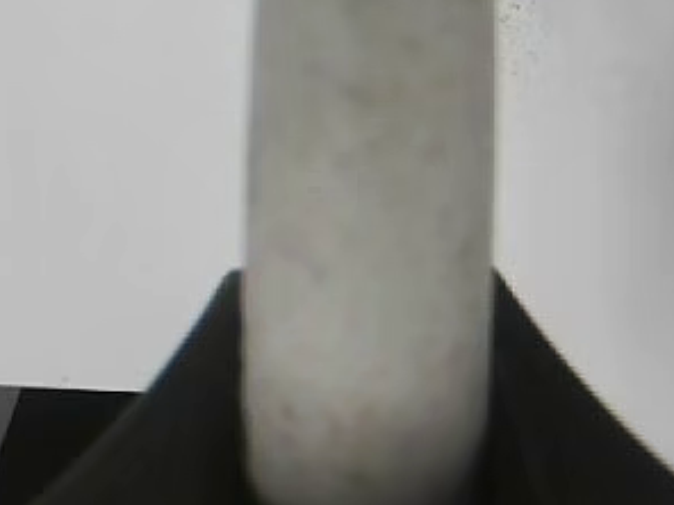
1. Work out how far the point seen at (x=365, y=73) is from the spot at pixel (x=545, y=481). Use cm.
It comes to 3.2 cm.
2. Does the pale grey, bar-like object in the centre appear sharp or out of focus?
Out of focus.
3. Need depth of the spot at pixel (x=12, y=265) from the camera. Use cm.
That's 34.1 cm.
4. Relative to the camera, is the point seen at (x=365, y=73) nearer than the spot at pixel (x=647, y=51)? Yes or no?
Yes
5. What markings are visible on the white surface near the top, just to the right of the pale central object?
Small dark specks.
6. Depth difference? the spot at pixel (x=110, y=324) vs. the spot at pixel (x=545, y=481). Use cm.
26.4 cm more distance.
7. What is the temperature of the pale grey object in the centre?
The photo cannot show that.
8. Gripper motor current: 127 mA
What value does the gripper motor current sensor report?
127 mA.
